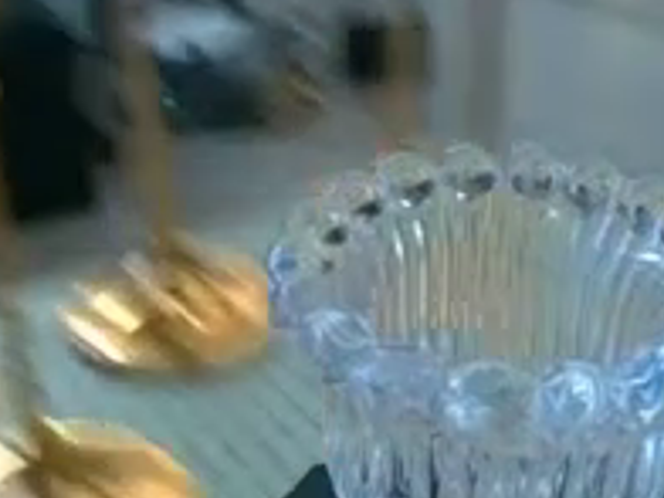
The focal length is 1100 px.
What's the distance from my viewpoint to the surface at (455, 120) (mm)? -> Roughly 3170 millimeters.
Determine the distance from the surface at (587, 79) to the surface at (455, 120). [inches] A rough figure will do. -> Roughly 20 inches.
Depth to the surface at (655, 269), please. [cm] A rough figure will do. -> Roughly 10 centimeters.
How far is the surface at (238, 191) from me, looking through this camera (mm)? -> Roughly 2785 millimeters.
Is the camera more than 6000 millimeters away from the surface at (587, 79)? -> No.
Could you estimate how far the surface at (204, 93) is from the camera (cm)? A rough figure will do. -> Roughly 325 centimeters.
